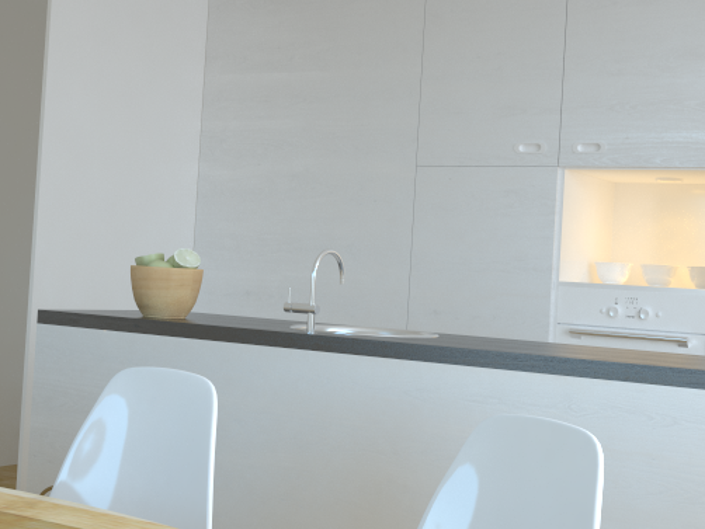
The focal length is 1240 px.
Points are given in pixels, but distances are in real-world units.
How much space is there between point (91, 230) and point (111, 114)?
0.49m

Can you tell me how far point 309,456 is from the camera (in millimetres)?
3046

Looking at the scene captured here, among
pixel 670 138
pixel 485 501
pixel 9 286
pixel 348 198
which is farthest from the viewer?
pixel 9 286

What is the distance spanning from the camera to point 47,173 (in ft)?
15.6

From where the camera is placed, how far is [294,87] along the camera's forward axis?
5.28m

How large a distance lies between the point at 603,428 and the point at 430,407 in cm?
41

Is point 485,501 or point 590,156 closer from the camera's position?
point 485,501

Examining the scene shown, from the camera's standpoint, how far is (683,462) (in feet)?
8.46

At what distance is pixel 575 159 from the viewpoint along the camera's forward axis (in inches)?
182

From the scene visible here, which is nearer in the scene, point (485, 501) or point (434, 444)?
point (485, 501)

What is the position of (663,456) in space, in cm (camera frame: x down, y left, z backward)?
(40, -65, -260)

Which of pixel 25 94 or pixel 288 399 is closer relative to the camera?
pixel 288 399

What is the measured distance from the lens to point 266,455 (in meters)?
3.11

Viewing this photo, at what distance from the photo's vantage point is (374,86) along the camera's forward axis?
16.7ft

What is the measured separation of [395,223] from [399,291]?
27 centimetres

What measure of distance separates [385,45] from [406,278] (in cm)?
96

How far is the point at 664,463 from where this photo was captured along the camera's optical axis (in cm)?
260

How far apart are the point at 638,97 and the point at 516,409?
81.8 inches

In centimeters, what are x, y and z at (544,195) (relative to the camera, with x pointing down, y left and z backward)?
(-26, -72, -468)

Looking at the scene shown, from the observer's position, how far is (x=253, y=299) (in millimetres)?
5352

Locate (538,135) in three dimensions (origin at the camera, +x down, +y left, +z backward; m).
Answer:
(-0.49, -0.70, -4.70)

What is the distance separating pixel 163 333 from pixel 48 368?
16.9 inches

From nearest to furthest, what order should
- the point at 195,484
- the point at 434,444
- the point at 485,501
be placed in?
the point at 485,501 → the point at 195,484 → the point at 434,444
